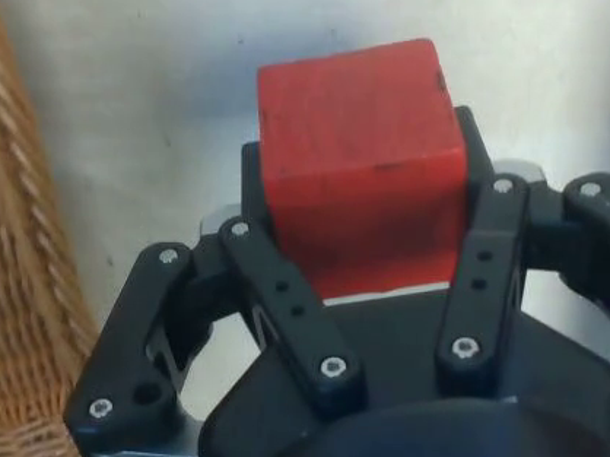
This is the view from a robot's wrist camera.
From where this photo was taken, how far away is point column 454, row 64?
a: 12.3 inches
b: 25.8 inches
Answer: a
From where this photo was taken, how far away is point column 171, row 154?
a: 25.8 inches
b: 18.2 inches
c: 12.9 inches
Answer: c
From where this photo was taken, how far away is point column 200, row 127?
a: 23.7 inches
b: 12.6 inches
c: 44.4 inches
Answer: b
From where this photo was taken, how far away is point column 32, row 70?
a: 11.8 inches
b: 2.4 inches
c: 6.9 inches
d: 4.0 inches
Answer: a
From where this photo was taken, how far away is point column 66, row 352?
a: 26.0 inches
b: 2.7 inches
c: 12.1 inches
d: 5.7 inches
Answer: c
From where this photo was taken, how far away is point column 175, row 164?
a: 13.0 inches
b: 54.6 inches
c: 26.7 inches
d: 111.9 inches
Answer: a
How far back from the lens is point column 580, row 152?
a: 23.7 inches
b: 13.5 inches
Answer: b
